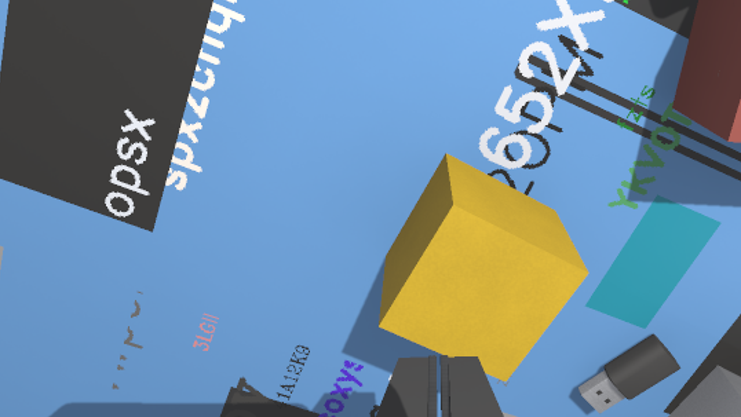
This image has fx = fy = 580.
Prompt: State whether the cube at 478,270 appears left or right of the gripper.
Response: right

Prompt: How much left-right adjustment before the fingers are lined up with the USB stick at 630,375?
Response: 6.7 centimetres to the right

Prompt: is the surface at 306,208 on the gripper's right side
Write 1 for yes and 0 for no.
Response: 0

Prompt: For the surface at 463,70, what's the left/right correction for the gripper?
Response: 0.8 centimetres to the right

